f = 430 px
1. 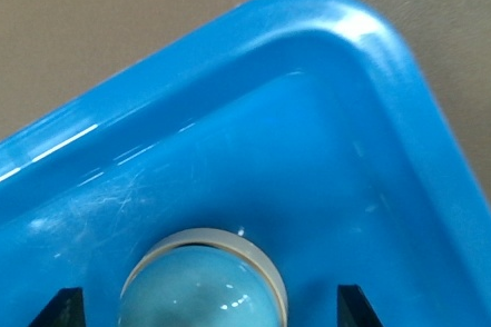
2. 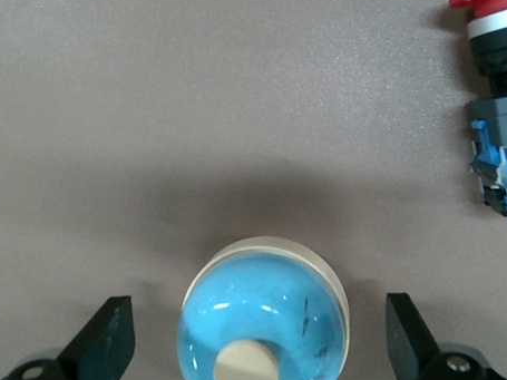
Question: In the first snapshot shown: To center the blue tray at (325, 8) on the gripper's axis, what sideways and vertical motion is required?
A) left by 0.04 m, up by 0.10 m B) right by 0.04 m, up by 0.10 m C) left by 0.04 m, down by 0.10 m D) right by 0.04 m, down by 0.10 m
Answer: B)

